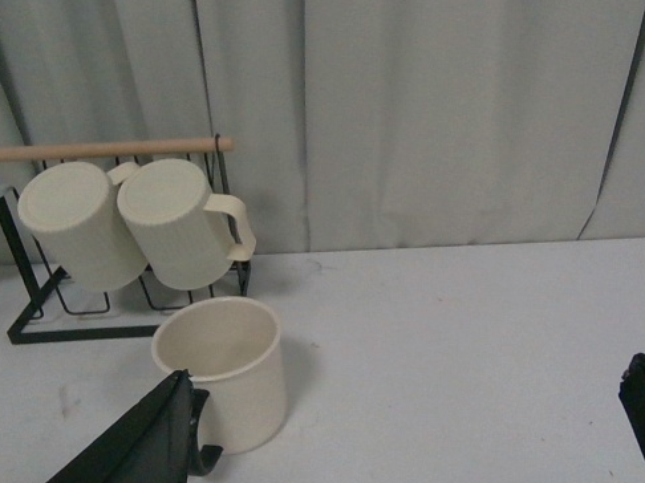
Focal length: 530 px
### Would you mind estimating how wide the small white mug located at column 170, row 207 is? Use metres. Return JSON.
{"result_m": 0.087}

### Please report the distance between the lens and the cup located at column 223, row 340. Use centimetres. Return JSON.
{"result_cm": 44.6}

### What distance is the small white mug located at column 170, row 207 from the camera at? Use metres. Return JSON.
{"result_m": 0.424}

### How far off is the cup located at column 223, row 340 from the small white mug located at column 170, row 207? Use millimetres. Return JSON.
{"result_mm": 118}

